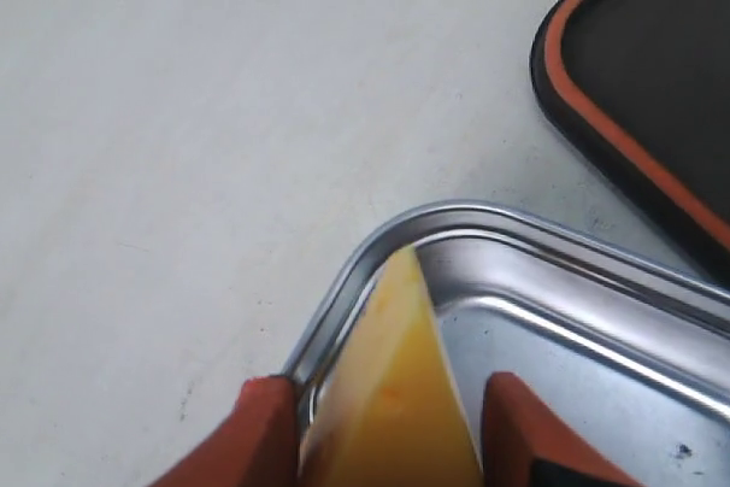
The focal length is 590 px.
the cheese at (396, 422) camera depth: 92 mm
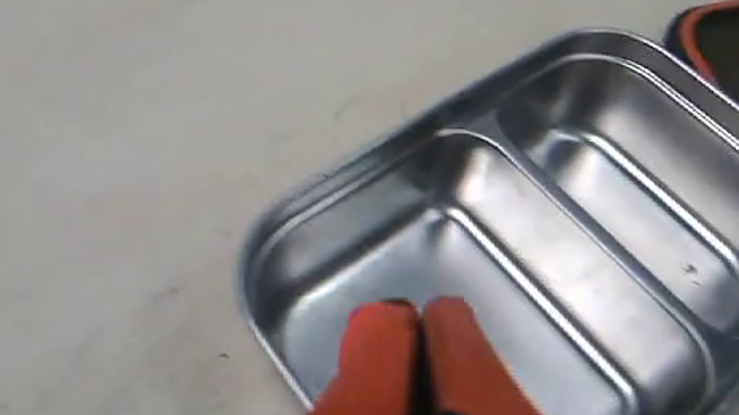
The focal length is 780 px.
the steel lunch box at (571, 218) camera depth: 310 mm
